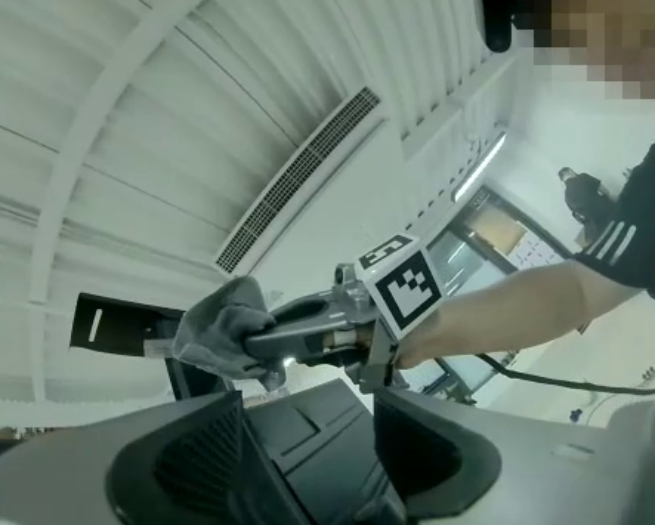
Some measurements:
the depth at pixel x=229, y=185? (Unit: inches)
50.3
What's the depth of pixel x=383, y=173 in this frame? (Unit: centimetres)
161.0
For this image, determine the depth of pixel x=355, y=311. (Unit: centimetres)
19.8
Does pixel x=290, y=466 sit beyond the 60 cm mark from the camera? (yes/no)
No.
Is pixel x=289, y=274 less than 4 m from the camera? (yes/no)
Yes.
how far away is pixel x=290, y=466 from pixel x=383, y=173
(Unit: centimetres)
173.2
